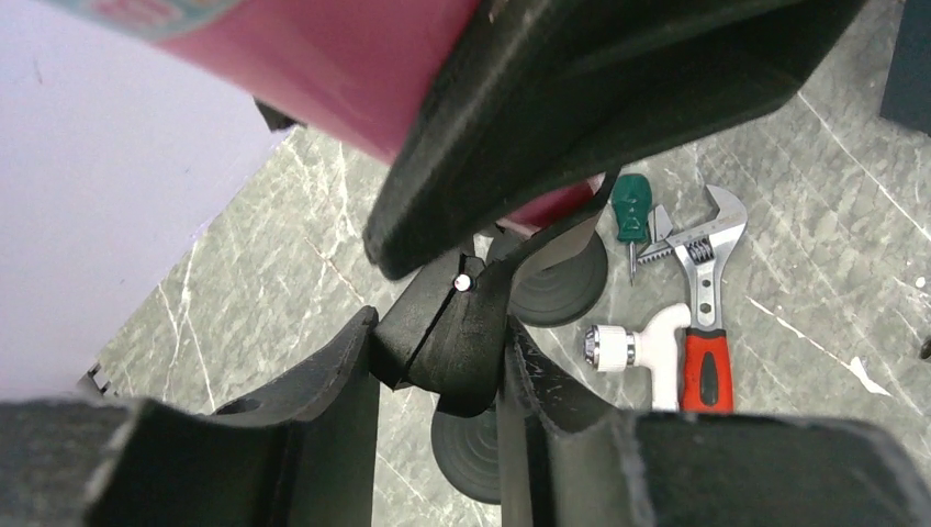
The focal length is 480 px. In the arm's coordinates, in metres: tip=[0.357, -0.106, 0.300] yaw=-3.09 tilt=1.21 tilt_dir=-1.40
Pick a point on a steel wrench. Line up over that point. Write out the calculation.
Steel wrench: pixel (703, 246)
Where the gripper would land: (444, 322)
Offset right in the picture: about 0.130 m
Offset up in the picture: about 0.107 m
Picture right, in the arm's axes = (cos(yaw), sin(yaw)) = (cos(-3.09), sin(-3.09)) = (-0.999, -0.052)
Picture up, in the arm's axes = (-sin(yaw), cos(yaw)) = (0.052, -0.999)
Move = offset right * picture right + offset up * picture up = 0.130 * (-0.999, -0.052) + 0.107 * (0.052, -0.999) = (-0.124, -0.114) m
Target = tip + move = (0.357, -0.106) + (-0.124, -0.114) = (0.233, -0.220) m
Length of the move = sqrt((-0.124)^2 + (-0.114)^2) = 0.168 m
Lined up already (within 0.02 m)? 0.168 >= 0.02, so no
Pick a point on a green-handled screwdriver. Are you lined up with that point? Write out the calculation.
Green-handled screwdriver: pixel (631, 194)
Where the gripper would land: (444, 322)
Offset right in the picture: about 0.076 m
Offset up in the picture: about 0.151 m
Picture right, in the arm's axes = (cos(yaw), sin(yaw)) = (cos(-3.09), sin(-3.09)) = (-0.999, -0.052)
Picture up, in the arm's axes = (-sin(yaw), cos(yaw)) = (0.052, -0.999)
Move = offset right * picture right + offset up * picture up = 0.076 * (-0.999, -0.052) + 0.151 * (0.052, -0.999) = (-0.068, -0.155) m
Target = tip + move = (0.357, -0.106) + (-0.068, -0.155) = (0.289, -0.261) m
Length of the move = sqrt((-0.068)^2 + (-0.155)^2) = 0.169 m
Lined up (within 0.02 m)? 0.169 >= 0.02, so no
